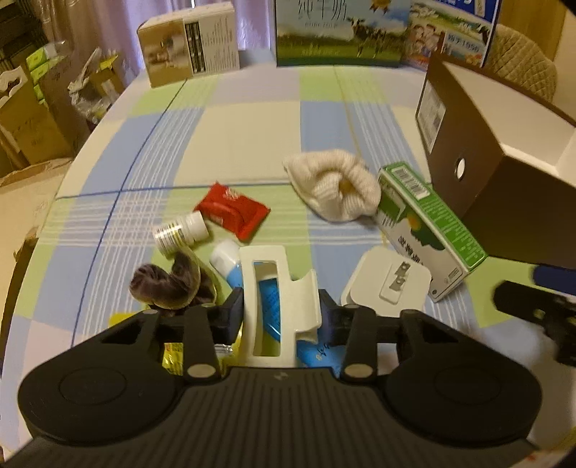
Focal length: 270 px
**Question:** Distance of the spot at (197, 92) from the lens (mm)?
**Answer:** 413 mm

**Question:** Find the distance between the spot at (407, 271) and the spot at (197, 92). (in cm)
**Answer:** 43.1 cm

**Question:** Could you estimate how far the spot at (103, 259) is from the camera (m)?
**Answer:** 0.233 m

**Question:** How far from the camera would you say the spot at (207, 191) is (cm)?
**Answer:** 28.0 cm

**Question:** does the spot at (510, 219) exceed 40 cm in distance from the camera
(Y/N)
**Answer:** N

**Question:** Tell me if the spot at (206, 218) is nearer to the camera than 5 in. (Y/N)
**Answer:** N

